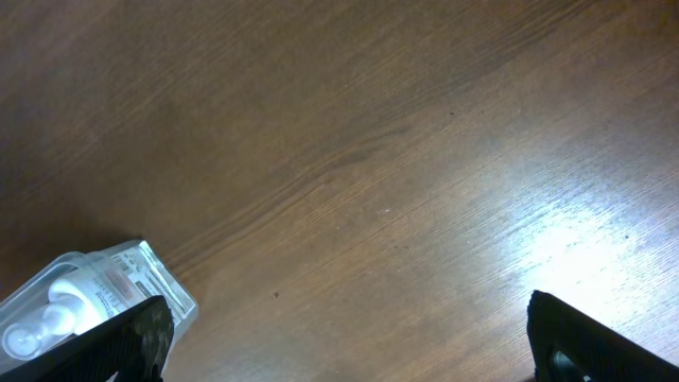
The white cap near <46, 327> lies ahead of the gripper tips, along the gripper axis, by 130 millimetres.
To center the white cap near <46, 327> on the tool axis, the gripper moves 235 millimetres to the left and 144 millimetres down.
